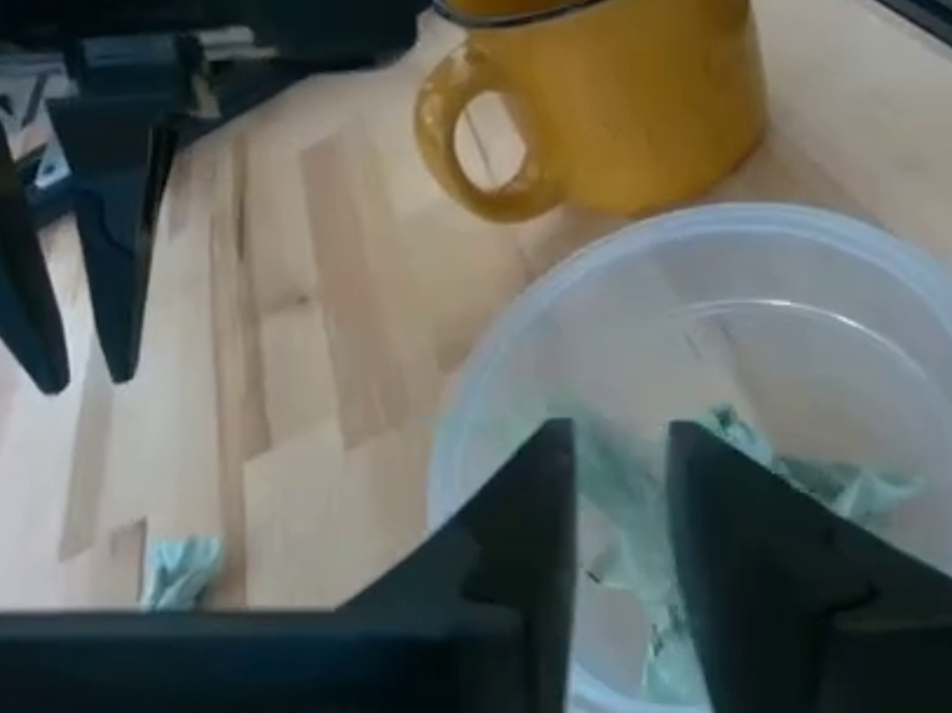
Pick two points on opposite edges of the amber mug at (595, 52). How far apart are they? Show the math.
True size ≈ 11.0 cm
Endpoints: (442, 61), (756, 44)
Size in pixels = √((756 − 442)² + (61 − 44)²) = 314 px
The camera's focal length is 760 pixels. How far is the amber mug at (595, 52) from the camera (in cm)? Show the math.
Depth = focal length × true size / size in pixels = 760 × 11.0 / 314 = 26.6 cm
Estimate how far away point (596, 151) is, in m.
0.272
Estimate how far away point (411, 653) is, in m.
0.035
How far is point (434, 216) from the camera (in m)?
0.343
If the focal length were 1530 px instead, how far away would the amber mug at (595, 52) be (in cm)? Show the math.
Depth = focal length × true size / size in pixels = 1530 × 11.0 / 314 = 53.6 cm
